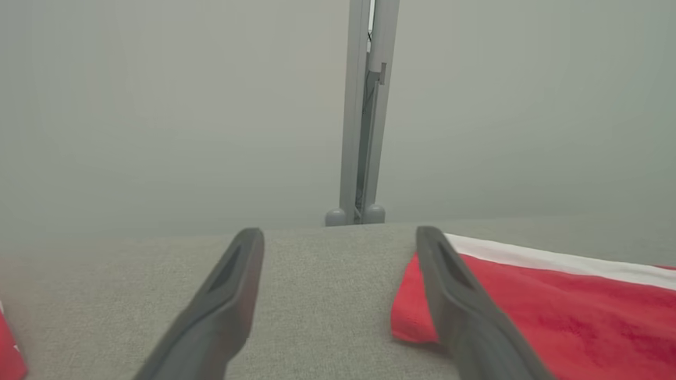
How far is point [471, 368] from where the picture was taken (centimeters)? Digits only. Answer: 6.9
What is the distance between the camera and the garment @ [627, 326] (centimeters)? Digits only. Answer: 24.6
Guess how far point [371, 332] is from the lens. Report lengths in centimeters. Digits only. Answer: 28.0
